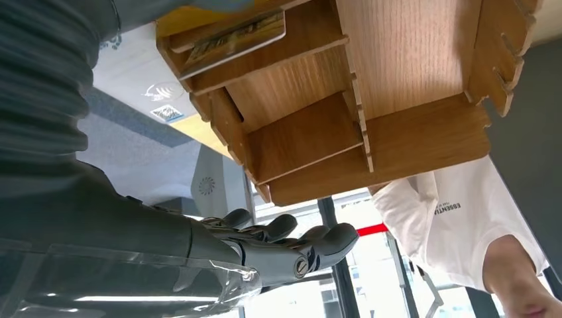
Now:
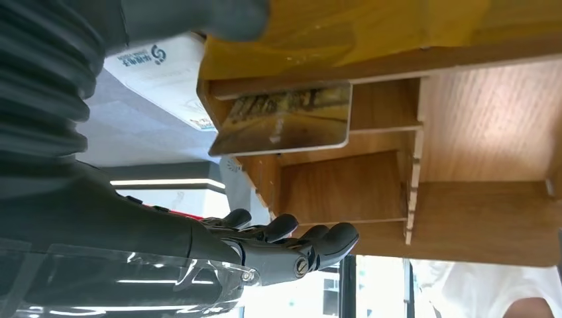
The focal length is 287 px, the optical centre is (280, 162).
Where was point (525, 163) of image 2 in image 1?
[445, 79]
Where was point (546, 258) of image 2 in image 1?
[480, 151]
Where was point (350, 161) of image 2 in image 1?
[306, 112]
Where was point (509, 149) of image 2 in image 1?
[429, 68]
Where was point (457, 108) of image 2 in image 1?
[378, 38]
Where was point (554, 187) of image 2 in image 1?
[471, 95]
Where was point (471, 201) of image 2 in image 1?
[414, 123]
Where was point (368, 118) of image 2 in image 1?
[305, 44]
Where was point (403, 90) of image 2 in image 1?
[327, 17]
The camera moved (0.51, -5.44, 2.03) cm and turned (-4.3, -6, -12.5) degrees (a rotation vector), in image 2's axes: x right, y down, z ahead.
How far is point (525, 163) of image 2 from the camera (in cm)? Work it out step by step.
Same point in image 1: (445, 79)
Lens distortion: small
Corrected for the turn = (445, 79) rotated by (4.3, 6, 12.5) degrees = (510, 93)
Parallax in y = 93 - 163 = -70 px
Pixels from centre = 93 - 162 = -69 px
Depth = (focal length * move down - pixels from centre * move ahead) / parallax = (287 * (-5.44) - (-69) * 2.03) / (-70) = (-1561.28 - (-140.07)) / (-70) = -1421.21 / (-70) = 20.3 cm
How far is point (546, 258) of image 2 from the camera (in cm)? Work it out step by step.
Same point in image 1: (480, 151)
Lens distortion: small
Corrected for the turn = (480, 151) rotated by (4.3, 6, 12.5) degrees = (528, 178)
Parallax in y = 178 - 258 = -80 px
Pixels from centre = 178 - 162 = 16 px
Depth = (focal length * move down - pixels from centre * move ahead) / parallax = (287 * (-5.44) - 16 * 2.03) / (-80) = (-1561.28 - 32.48) / (-80) = -1593.76 / (-80) = 19.9 cm
